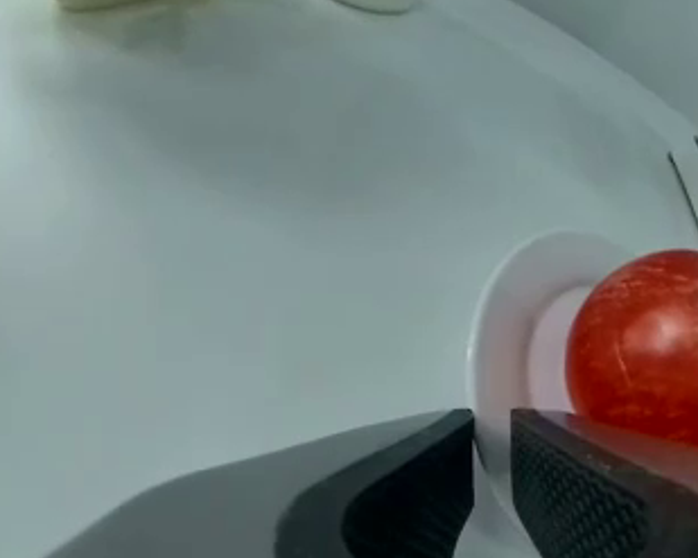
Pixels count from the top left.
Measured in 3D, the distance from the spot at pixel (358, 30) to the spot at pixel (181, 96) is 12.3 centimeters.
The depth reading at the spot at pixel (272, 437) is 10.6 centimeters.
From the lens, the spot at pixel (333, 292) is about 12.8 centimeters away.
